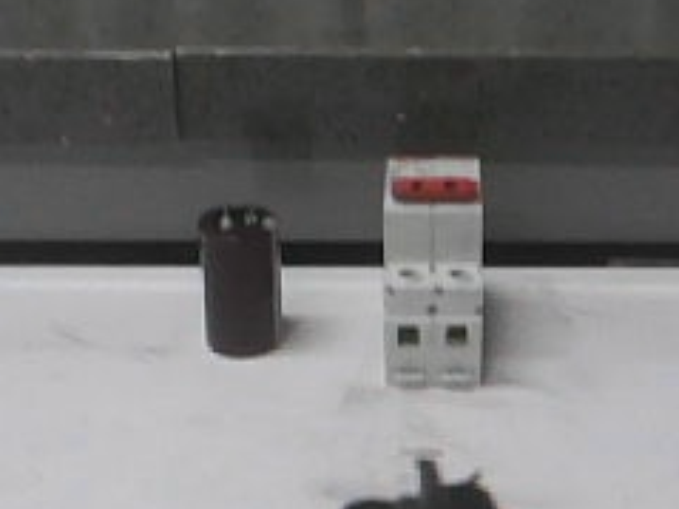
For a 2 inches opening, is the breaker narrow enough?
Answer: Yes.
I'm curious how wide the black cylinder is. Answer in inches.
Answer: 1.0 inches.
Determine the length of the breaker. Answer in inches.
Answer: 3.3 inches.
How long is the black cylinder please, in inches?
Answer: 2.2 inches.
